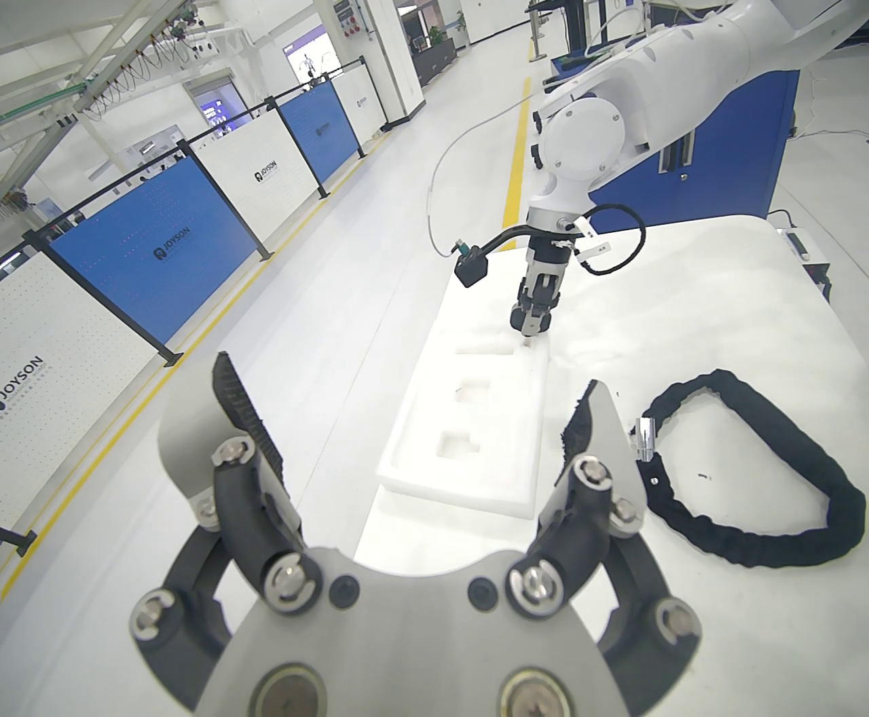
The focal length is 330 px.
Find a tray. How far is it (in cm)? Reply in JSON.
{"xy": [503, 468], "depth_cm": 38.1}
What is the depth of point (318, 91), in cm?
403.5
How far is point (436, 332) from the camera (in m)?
0.595
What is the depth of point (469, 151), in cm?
330.2
